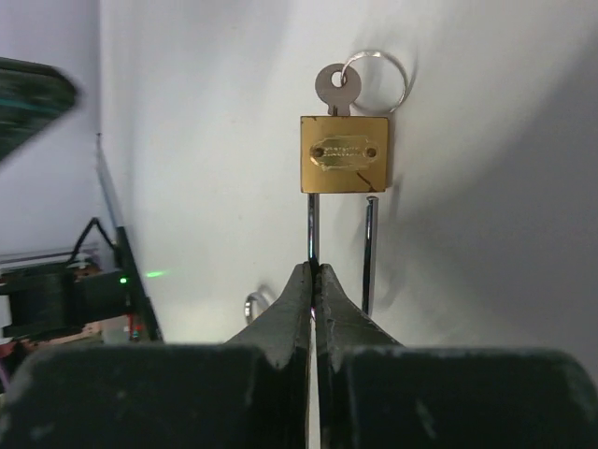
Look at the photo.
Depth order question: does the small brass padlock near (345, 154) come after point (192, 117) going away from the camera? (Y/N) N.
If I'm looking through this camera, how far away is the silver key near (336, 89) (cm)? 13.4
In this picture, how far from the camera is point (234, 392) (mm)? 32
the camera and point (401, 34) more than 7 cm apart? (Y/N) Y.
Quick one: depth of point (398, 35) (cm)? 13.0
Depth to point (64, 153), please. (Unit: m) 0.727
